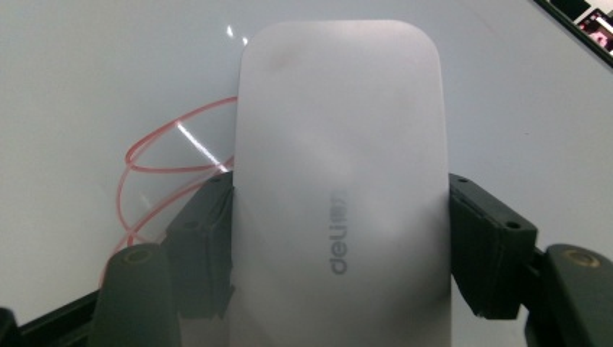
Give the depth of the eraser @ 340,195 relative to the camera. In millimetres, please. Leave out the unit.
85
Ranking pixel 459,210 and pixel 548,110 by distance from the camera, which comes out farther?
pixel 548,110
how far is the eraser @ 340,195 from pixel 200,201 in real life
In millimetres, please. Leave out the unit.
36
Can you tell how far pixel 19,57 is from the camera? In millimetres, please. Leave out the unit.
124
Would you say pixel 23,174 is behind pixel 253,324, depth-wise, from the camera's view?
yes
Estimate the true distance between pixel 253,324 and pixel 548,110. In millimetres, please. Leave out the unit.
133
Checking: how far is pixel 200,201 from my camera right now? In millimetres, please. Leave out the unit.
80
